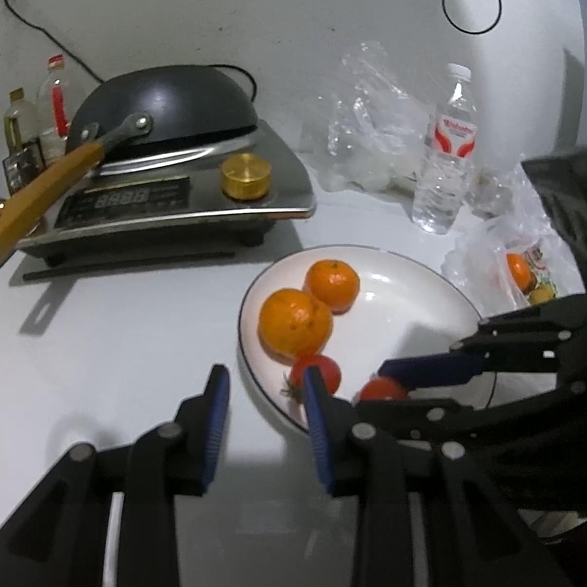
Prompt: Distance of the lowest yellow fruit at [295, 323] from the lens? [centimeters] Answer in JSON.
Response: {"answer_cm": 16.0}

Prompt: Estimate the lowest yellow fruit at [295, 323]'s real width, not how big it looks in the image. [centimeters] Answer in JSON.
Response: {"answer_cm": 4.2}

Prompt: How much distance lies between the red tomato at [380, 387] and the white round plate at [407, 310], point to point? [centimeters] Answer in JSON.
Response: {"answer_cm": 10.3}

